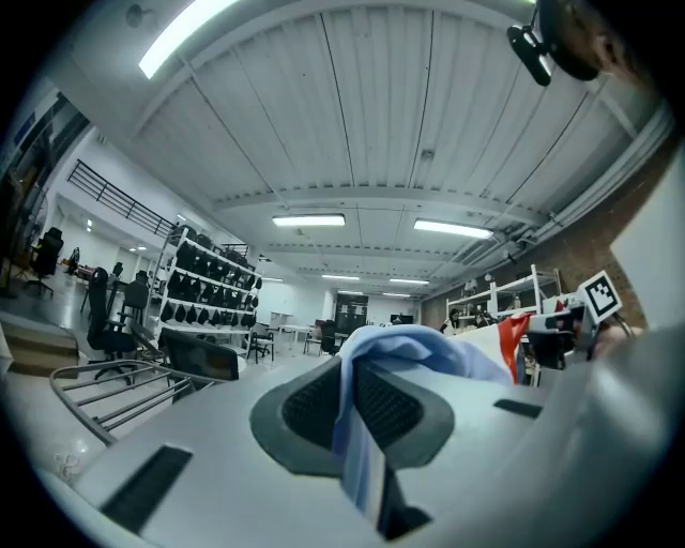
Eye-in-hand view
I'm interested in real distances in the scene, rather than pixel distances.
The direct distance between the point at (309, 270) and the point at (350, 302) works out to 1.74 meters.
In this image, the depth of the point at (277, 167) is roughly 1.82 meters.
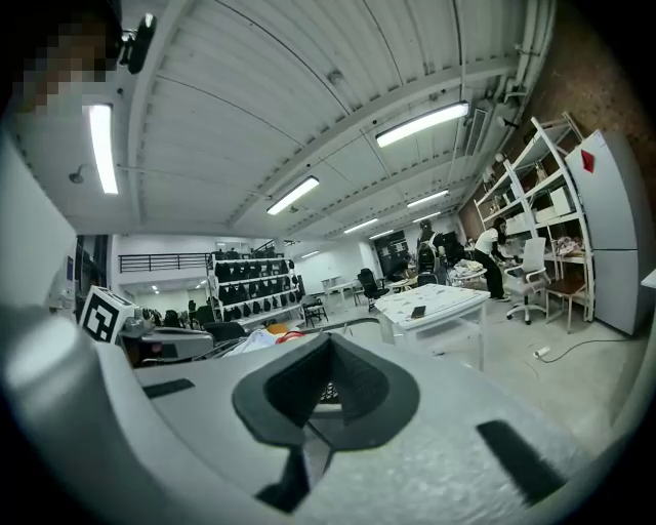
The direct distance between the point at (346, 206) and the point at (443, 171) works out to 2.67 meters.
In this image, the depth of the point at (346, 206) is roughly 3.84 meters.
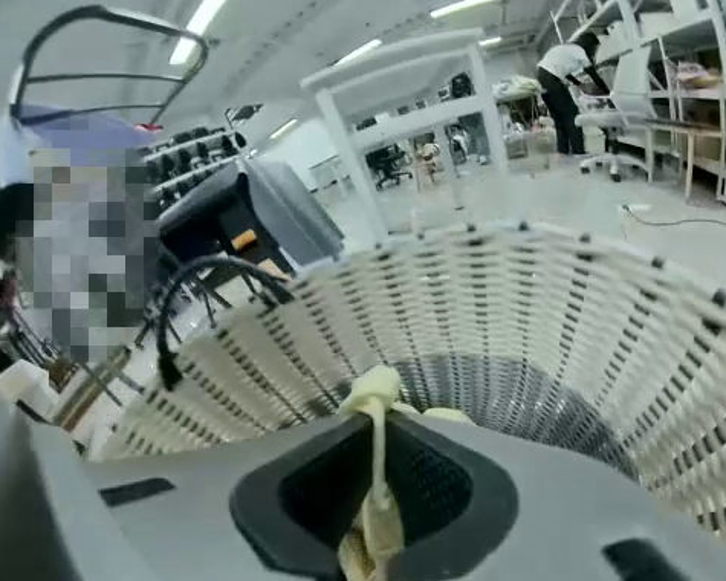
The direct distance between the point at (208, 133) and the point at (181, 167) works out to 0.79 meters.
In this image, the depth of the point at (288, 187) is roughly 0.99 meters.
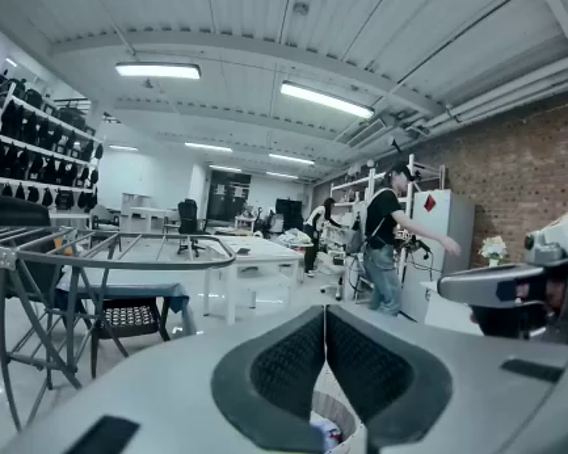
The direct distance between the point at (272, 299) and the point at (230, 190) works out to 3.78 meters.
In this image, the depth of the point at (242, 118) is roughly 3.62 meters.
